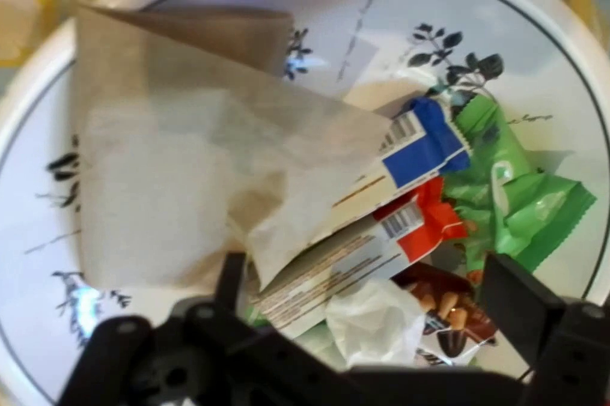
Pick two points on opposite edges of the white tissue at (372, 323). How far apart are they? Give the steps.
True size ≈ 5.4 cm
Edge pixels: (327, 324), (424, 322)
Size in the image = √((424 − 327)² + (324 − 322)²) = 97 px
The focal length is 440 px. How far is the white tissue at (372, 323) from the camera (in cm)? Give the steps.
Depth = focal length × true size ÷ size in the image = 440 × 5.4 ÷ 97 = 24.5 cm
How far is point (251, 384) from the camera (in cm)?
9.1
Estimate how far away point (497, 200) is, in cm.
23.2
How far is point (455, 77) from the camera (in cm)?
21.6
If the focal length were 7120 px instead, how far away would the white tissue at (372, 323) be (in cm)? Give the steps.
Depth = focal length × true size ÷ size in the image = 7120 × 5.4 ÷ 97 = 396.4 cm
